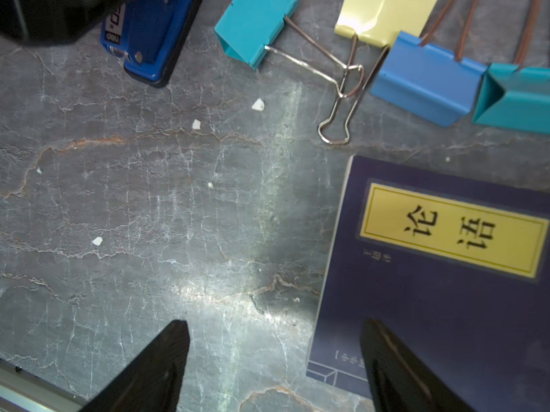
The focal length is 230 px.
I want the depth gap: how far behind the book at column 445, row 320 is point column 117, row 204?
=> 1.9 inches.
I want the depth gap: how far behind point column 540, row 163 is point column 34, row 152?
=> 2.2 inches.
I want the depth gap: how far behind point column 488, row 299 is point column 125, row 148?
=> 2.0 inches.
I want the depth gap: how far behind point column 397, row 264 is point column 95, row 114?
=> 2.0 inches.
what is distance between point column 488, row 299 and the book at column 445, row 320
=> 1.0 inches.
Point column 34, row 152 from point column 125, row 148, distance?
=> 3.5 inches.
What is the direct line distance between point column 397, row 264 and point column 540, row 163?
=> 4.0 inches.
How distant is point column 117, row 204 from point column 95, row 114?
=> 2.9 inches.
